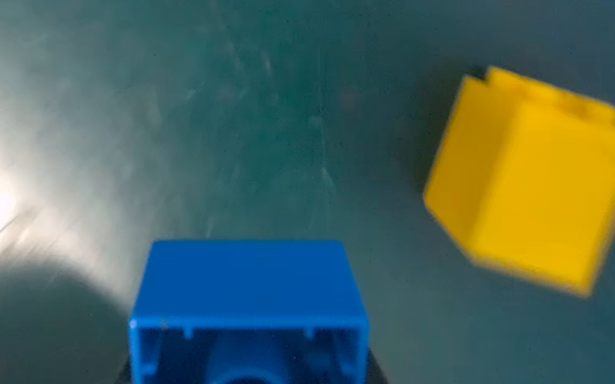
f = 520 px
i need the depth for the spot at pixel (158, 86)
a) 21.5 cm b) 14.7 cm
b
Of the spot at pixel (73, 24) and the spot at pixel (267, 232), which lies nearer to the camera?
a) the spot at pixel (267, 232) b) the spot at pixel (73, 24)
b
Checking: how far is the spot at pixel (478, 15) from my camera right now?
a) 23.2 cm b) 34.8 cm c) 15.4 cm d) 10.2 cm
c
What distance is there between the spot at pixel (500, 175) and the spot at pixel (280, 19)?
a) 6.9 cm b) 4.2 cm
a
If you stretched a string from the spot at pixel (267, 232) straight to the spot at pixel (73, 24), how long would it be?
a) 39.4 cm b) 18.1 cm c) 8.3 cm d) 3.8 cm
c
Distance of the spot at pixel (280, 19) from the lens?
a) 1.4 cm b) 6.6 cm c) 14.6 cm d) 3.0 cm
c
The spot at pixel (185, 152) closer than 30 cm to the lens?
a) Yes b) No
a
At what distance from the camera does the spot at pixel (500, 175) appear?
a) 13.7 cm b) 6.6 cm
a
